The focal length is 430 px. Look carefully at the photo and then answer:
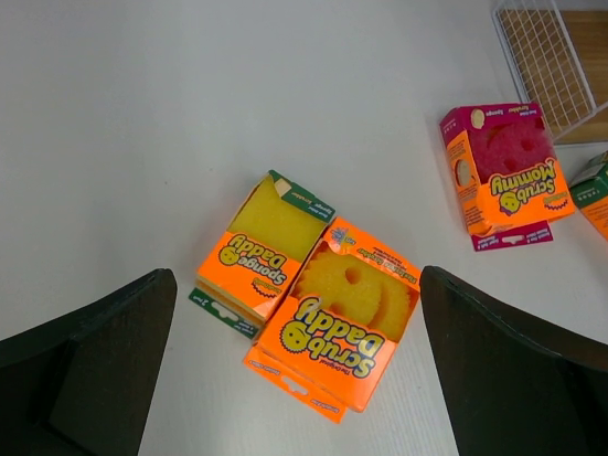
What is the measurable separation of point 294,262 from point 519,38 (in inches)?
16.91

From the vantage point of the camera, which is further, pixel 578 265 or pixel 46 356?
pixel 578 265

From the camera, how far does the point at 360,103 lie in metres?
0.483

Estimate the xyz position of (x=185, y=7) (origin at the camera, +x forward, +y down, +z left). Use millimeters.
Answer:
(471, -246, 131)

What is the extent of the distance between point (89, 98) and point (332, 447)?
40.1 cm

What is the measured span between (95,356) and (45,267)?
329 mm

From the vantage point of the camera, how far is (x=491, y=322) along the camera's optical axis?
0.096 meters

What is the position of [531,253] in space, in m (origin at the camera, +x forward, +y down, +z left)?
(0.475, 0.028, -0.248)

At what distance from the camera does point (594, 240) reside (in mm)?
497

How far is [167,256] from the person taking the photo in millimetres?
393

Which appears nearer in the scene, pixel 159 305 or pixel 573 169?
pixel 159 305

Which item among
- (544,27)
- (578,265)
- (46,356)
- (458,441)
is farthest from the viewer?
(544,27)

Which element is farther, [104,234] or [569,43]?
[569,43]

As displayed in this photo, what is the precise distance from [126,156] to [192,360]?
202 mm

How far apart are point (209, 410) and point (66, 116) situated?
0.306m

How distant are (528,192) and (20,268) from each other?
48.6 centimetres

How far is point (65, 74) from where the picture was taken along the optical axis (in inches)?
16.56

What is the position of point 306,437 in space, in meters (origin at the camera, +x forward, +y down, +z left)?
(0.375, 0.182, -0.002)

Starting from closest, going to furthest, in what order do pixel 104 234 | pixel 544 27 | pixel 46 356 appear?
1. pixel 46 356
2. pixel 104 234
3. pixel 544 27

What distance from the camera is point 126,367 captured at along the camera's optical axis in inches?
4.26

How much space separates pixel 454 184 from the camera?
47.8 centimetres

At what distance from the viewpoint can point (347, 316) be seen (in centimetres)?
37.2

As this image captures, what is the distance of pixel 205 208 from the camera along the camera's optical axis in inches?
16.26
